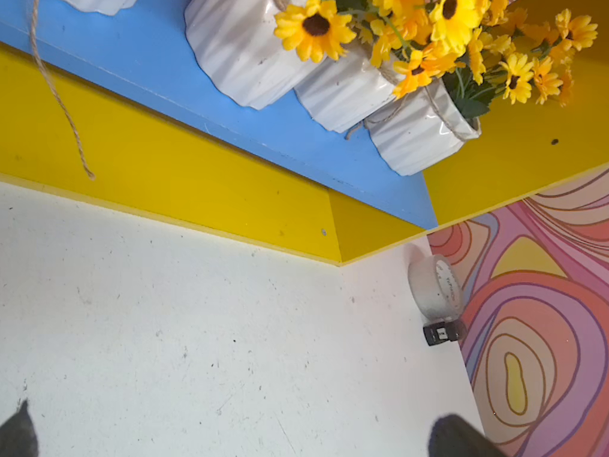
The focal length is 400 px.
**Question:** Give the depth of point column 371, row 276 relative to the camera.
[A] 1.04 m [B] 0.63 m
**Answer:** [B] 0.63 m

**Question:** Is point column 281, row 189 less than 0.24 m from the camera?
[A] No [B] Yes
**Answer:** [A] No

**Question:** Need to know the nearer one: point column 363, row 180 or point column 129, row 70.
[A] point column 363, row 180 [B] point column 129, row 70
**Answer:** [B] point column 129, row 70

